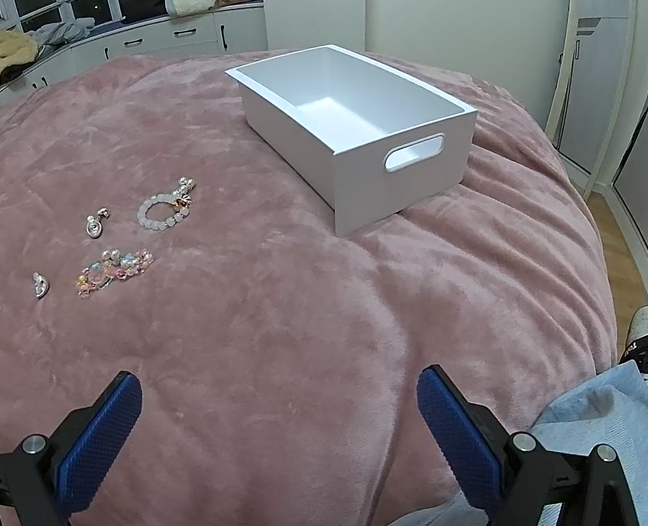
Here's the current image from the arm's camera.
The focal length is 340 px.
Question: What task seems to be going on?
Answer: The gripper seems to be about to tidy the jewellery on the bed into a container.

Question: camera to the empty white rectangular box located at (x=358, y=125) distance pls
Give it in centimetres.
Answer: 47.5

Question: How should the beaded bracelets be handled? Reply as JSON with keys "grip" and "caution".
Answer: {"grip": "pinch the beads gently between the fingertips", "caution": "avoid pulling hard or snagging the charms on the fabric"}

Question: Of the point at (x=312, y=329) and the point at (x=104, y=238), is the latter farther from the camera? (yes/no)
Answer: Yes

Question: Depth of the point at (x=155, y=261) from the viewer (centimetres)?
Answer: 31.6

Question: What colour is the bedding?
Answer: Dusty pink

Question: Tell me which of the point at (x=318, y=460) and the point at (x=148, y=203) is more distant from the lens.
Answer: point at (x=148, y=203)

